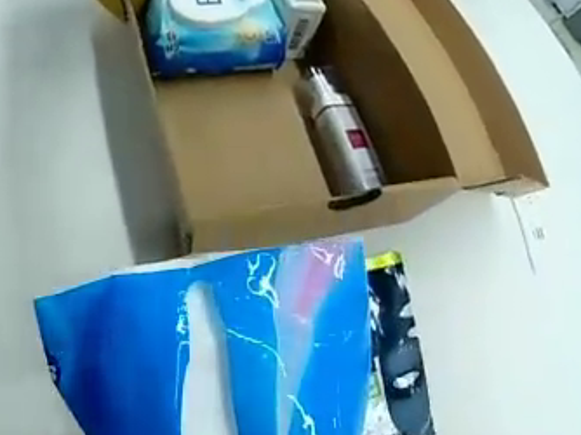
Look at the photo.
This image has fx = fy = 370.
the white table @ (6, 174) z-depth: 20 cm
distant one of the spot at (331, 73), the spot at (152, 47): the spot at (331, 73)
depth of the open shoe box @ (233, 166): 25 cm
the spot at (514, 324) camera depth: 30 cm
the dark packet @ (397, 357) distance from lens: 24 cm
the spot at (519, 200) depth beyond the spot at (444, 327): 9 cm
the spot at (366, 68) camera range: 25 cm
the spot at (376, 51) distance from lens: 23 cm
